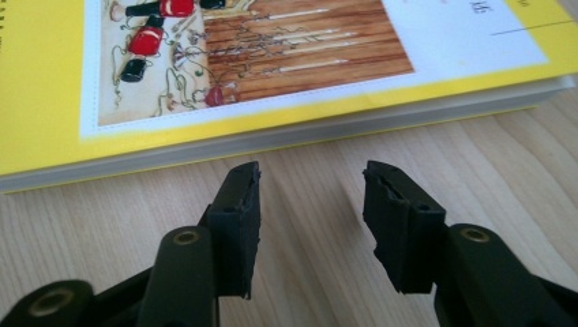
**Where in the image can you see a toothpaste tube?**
I don't see the toothpaste tube anywhere in the frame.

